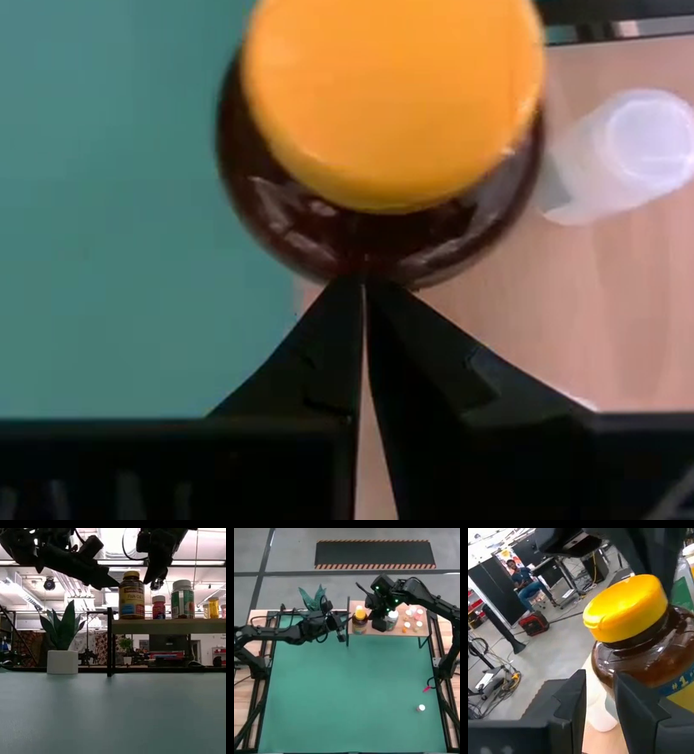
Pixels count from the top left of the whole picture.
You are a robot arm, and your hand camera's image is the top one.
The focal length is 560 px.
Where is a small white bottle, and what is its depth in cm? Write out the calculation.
Pixel: (639, 154)
Endpoints: (593, 110), (639, 205)
Apparent span = sqrt((639 - 593)^2 + (205 - 110)^2) = 106 px
Real span: about 3.1 cm
Depth = focal length * real span / apparent span = 560 * 3.1 / 106 = 16.4 cm
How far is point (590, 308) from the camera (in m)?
0.204
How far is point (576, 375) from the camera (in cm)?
19.9
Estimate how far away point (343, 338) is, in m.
0.077
